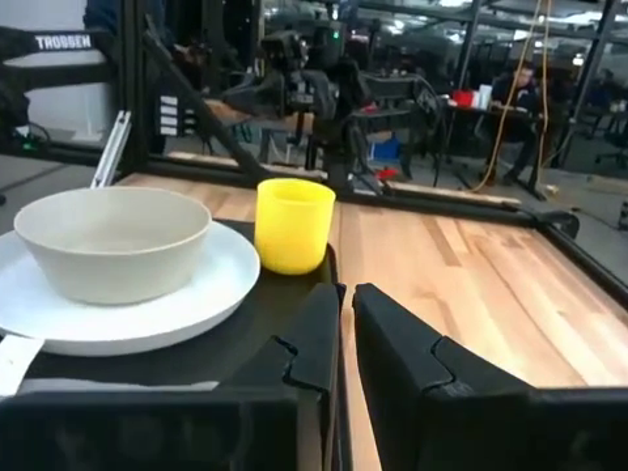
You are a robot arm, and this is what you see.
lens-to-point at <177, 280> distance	16.0 in.
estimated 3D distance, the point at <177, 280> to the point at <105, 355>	4.0 in.
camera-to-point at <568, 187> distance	173.7 in.
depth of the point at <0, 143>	30.6 in.
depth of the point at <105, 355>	12.6 in.
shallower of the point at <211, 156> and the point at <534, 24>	The point at <211, 156>.
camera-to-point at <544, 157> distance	165.4 in.
